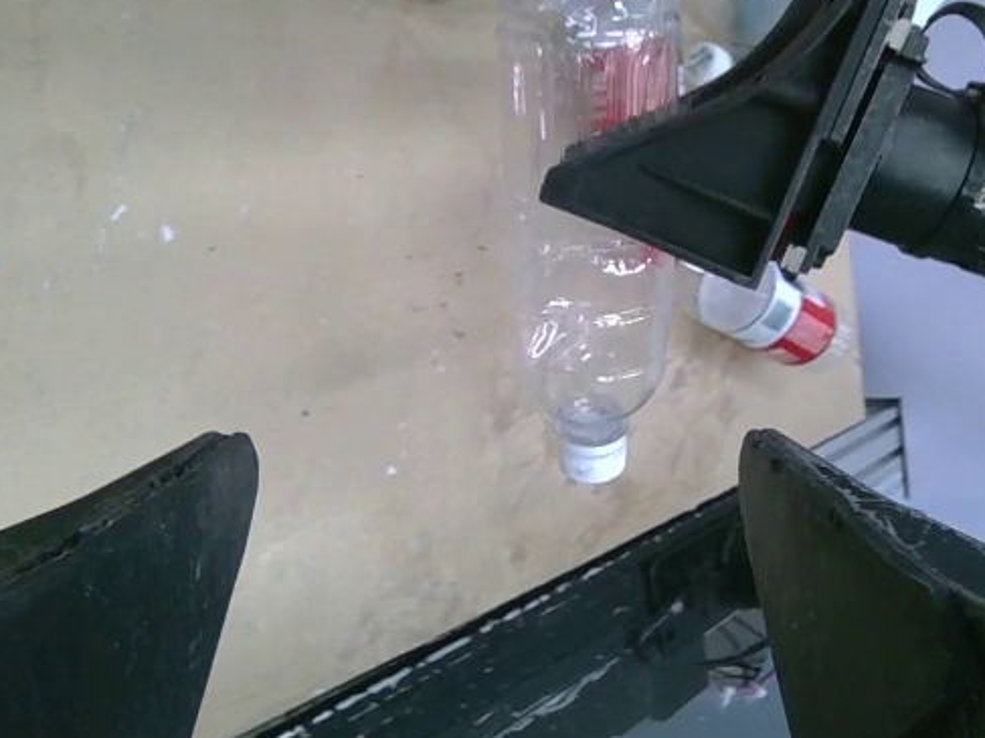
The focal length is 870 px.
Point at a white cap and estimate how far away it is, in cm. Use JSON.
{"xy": [593, 464], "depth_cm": 37.2}
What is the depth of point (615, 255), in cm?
31.9
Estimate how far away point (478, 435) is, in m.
0.50
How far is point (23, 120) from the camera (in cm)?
34.4
